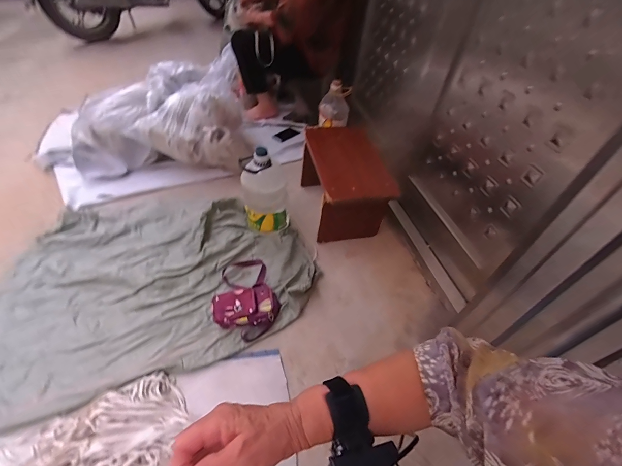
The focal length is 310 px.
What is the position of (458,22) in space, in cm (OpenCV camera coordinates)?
(43.9, -62.6, 91.6)

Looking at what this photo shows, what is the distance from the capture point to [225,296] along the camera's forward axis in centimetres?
95.8

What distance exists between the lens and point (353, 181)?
1.041 metres

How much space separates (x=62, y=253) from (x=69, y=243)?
0.046 m

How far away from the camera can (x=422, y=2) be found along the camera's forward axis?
112.2cm

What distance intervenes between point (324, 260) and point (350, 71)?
1145mm

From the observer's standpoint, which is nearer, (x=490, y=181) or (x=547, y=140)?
(x=547, y=140)

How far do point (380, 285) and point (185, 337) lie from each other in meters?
0.659

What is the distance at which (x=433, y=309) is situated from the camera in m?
1.028

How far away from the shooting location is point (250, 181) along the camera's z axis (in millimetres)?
1034

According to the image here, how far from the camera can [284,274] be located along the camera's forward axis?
3.520 feet

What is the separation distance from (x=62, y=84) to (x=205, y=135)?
63.53 inches

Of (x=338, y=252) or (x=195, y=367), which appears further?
(x=338, y=252)

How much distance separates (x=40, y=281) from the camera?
98.4 cm

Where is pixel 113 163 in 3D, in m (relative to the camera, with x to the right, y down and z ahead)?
(-0.897, -0.315, 1.400)

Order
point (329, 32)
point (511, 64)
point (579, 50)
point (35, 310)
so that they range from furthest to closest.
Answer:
1. point (329, 32)
2. point (35, 310)
3. point (511, 64)
4. point (579, 50)

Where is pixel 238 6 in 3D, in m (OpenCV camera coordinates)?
(-0.384, -1.202, 1.633)

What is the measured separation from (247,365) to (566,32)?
3.756 feet

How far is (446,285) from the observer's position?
1.057 metres

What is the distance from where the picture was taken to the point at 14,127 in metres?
1.662

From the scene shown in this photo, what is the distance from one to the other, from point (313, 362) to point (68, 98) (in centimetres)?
228.0

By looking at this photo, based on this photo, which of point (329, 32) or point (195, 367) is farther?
point (329, 32)

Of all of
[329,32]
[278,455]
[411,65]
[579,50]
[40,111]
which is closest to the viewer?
[278,455]
